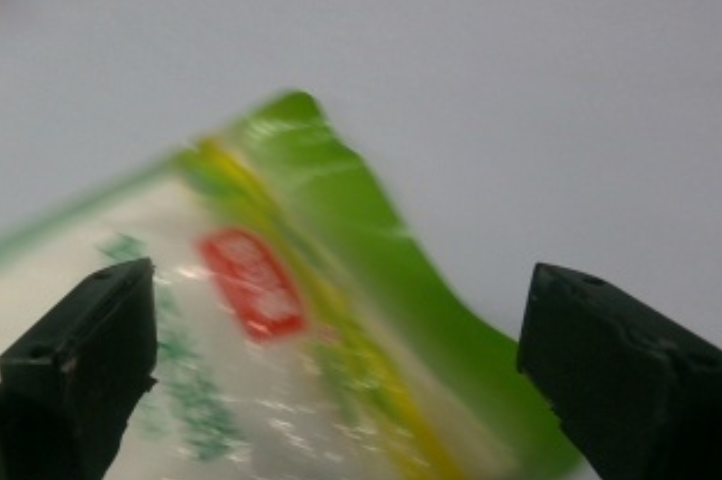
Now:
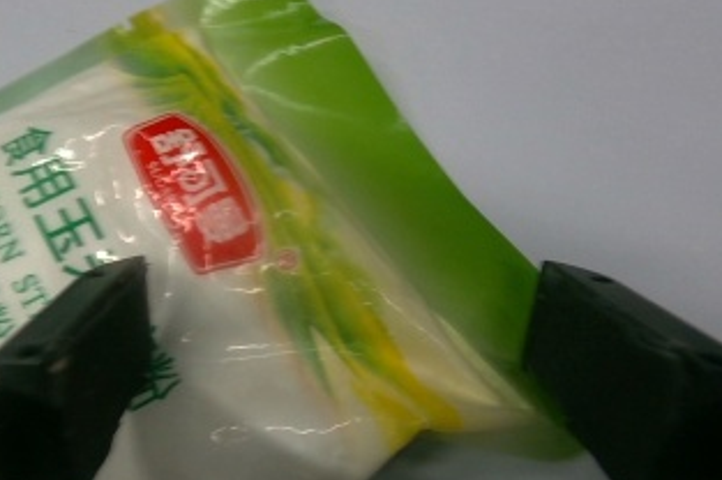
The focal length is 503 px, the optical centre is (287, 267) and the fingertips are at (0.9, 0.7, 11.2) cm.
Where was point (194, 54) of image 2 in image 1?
[245, 173]
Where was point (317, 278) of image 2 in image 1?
[349, 350]
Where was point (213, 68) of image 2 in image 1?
[261, 185]
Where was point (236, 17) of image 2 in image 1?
[278, 143]
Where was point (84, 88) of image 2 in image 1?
[160, 202]
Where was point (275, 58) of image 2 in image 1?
[310, 178]
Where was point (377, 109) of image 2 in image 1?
[386, 219]
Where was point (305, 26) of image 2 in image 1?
[331, 153]
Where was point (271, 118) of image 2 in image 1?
[307, 226]
